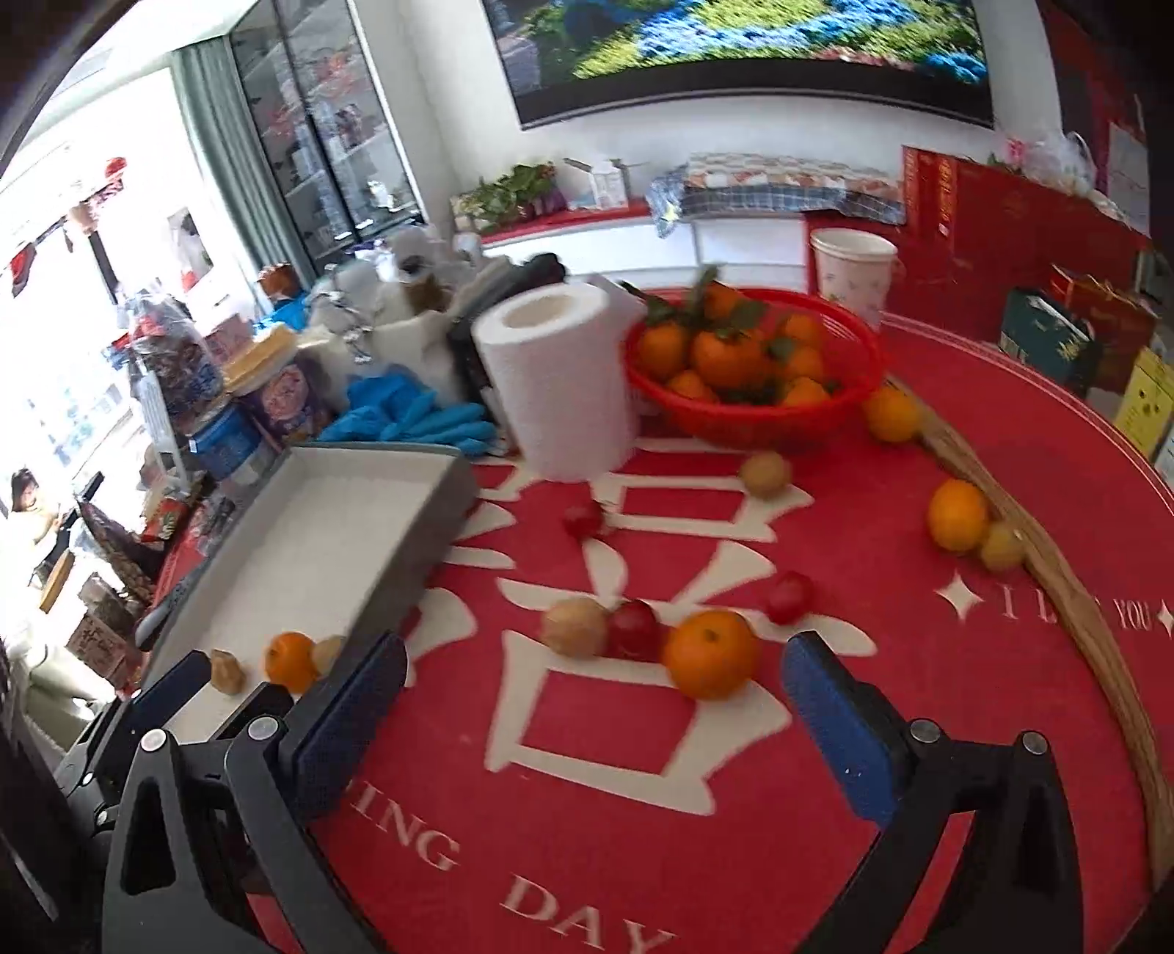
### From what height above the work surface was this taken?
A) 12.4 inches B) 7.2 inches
B

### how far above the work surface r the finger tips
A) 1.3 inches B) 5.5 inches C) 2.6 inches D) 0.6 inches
C

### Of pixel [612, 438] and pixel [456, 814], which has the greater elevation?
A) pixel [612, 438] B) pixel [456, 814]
A

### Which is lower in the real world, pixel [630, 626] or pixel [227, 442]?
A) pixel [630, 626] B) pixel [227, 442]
A

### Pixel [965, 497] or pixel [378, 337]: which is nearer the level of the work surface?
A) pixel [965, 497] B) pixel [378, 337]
A

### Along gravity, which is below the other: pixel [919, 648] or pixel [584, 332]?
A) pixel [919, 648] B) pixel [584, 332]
A

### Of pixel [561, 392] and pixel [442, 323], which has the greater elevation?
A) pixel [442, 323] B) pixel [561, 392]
A

